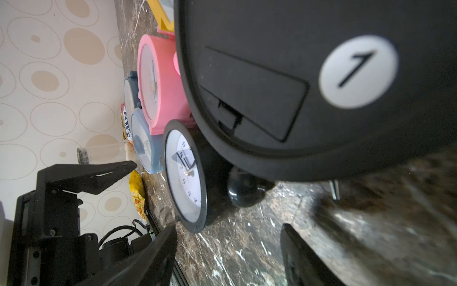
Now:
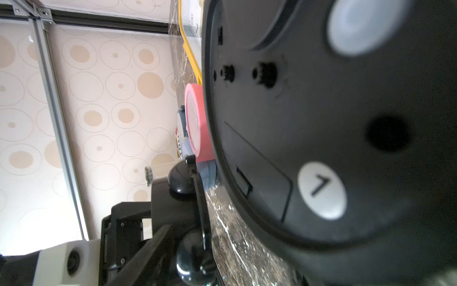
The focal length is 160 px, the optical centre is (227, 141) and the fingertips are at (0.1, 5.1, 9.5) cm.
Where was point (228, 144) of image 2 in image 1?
[209, 76]
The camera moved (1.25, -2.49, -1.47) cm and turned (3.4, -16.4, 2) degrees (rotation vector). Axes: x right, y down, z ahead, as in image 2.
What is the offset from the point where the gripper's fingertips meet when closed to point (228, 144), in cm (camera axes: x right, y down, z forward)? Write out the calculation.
In image 1: (209, 76)
Lens distortion: small
Corrected for the turn = (209, 76) rotated by (-3.4, 16.4, -2) degrees = (253, 86)
Disparity in y = 86 - 144 = -58 px
Pixels from centre = 86 - 141 = -55 px
Depth = (focal length × move down - pixels from centre × move ahead) / disparity = (160 × (-2.49) - (-55) × (-1.47)) / (-58) = (-398.4 - 80.85) / (-58) = -479.25 / (-58) = 8.3 cm
Right of the camera = (x - centre x) × depth / focal length = (228 - 227) × 8.3 / 160 = 0.1 cm
Down from the camera = (y - centre y) × depth / focal length = (144 - 141) × 8.3 / 160 = 0.2 cm
Offset = (right, down, depth) - fingertips = (0.1, 0.2, 8.3) - (0.1, 5.1, 9.5) = (0.0, -4.9, -1.2) cm
Between the fingers? no
